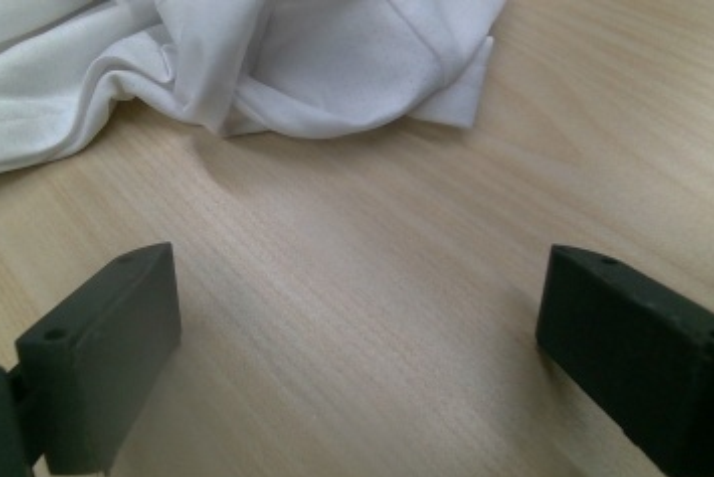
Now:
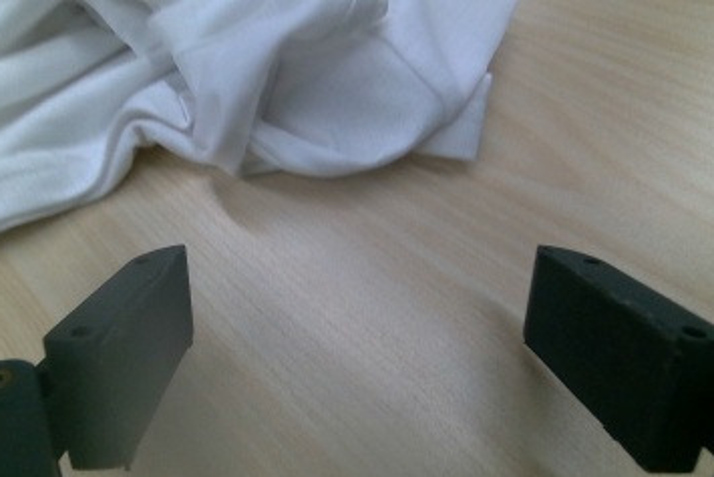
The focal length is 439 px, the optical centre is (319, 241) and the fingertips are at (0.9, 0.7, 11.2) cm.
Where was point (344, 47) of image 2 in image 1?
[340, 1]
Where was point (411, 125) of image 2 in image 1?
[407, 87]
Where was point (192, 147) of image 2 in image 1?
[173, 103]
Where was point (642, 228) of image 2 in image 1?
[641, 205]
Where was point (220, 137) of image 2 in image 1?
[202, 90]
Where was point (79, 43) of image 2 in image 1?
out of view
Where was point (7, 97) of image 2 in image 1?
out of view
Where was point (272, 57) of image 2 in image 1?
[261, 6]
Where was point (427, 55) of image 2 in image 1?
[427, 12]
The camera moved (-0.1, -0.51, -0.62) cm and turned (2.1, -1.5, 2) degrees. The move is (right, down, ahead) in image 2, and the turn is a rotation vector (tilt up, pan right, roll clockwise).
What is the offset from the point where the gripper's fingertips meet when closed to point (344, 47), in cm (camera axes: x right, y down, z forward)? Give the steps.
Same point in image 1: (340, 1)
Lens distortion: small
With the camera's turn undone = (340, 1) rotated by (-2.1, 1.5, -2) degrees = (343, 20)
Disparity in y = 20 - 47 = -27 px
Pixels from centre = 20 - 241 = -221 px
Depth = (focal length · move down - pixels from centre · move ahead) / disparity = (439 · (-0.51) - (-221) · (-0.62)) / (-27) = (-223.89 - 137.02) / (-27) = -360.91 / (-27) = 13.4 cm
Right of the camera = (x - centre x) · depth / focal length = (344 - 319) · 13.4 / 439 = 0.8 cm
Down from the camera = (y - centre y) · depth / focal length = (47 - 241) · 13.4 / 439 = -5.9 cm
Offset = (right, down, depth) - fingertips = (0.8, -5.9, 13.4) - (0.9, 0.7, 11.2) = (-0.1, -6.6, 2.2) cm
Is that point where the fingertips would close? no
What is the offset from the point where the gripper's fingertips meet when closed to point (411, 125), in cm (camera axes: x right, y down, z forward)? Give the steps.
Same point in image 1: (407, 87)
Lens distortion: small
With the camera's turn undone = (407, 87) rotated by (-2.1, 1.5, -2) degrees = (413, 101)
Disparity in y = 101 - 125 = -24 px
Pixels from centre = 101 - 241 = -140 px
Depth = (focal length · move down - pixels from centre · move ahead) / disparity = (439 · (-0.51) - (-140) · (-0.62)) / (-24) = (-223.89 - 86.8) / (-24) = -310.69 / (-24) = 12.9 cm
Right of the camera = (x - centre x) · depth / focal length = (411 - 319) · 12.9 / 439 = 2.7 cm
Down from the camera = (y - centre y) · depth / focal length = (125 - 241) · 12.9 / 439 = -3.4 cm
Offset = (right, down, depth) - fingertips = (2.7, -3.4, 12.9) - (0.9, 0.7, 11.2) = (1.8, -4.1, 1.7) cm
Is that point where the fingertips would close? no
